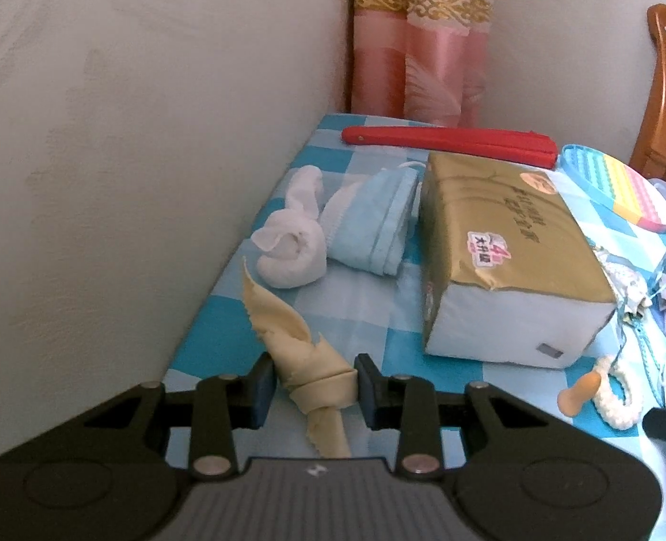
The depth of the knotted yellow cloth at pixel (x=316, y=376) is thirteen centimetres.
Depth-wise, of the point at (x=43, y=411) and the point at (x=163, y=105), the nearer is the point at (x=43, y=411).
Along the camera's viewing axis, the point at (x=167, y=58) is twelve centimetres out.
Looking through the camera, the point at (x=245, y=163) is about twenty-four centimetres away.
The distance between the lens and the point at (x=423, y=400) is nine centimetres.
Of the point at (x=34, y=329) and the point at (x=545, y=31), the shallower in depth is the point at (x=34, y=329).
